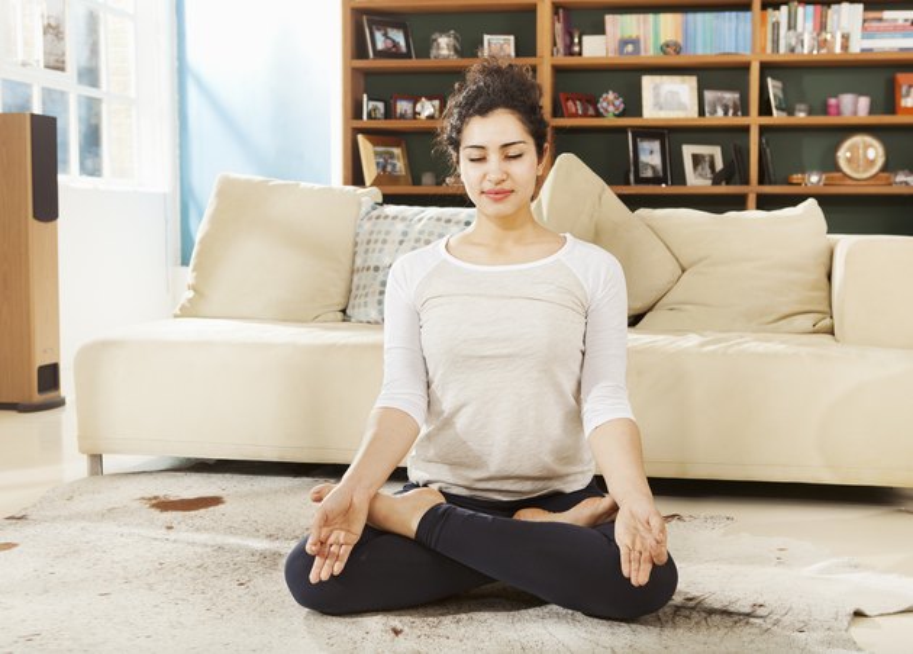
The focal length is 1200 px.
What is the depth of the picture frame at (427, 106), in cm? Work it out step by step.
Opposite edges: (415, 107), (443, 107)
Actual size: about 13.9 cm
Apparent size = 443 - 415 = 28 px
Distance = focal length * actual size / apparent size = 1200 * 13.9 / 28 = 595.7 cm
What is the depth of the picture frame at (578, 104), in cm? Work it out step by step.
Opposite edges: (559, 104), (597, 104)
Actual size: about 18.0 cm
Apparent size = 597 - 559 = 38 px
Distance = focal length * actual size / apparent size = 1200 * 18.0 / 38 = 568.4 cm
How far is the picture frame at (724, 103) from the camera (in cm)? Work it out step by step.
Opposite edges: (702, 103), (741, 103)
Actual size: about 18.2 cm
Apparent size = 741 - 702 = 39 px
Distance = focal length * actual size / apparent size = 1200 * 18.2 / 39 = 560.0 cm
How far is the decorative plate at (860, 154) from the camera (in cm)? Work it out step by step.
Opposite edges: (835, 157), (886, 157)
Actual size: about 23.8 cm
Apparent size = 886 - 835 = 51 px
Distance = focal length * actual size / apparent size = 1200 * 23.8 / 51 = 560.0 cm
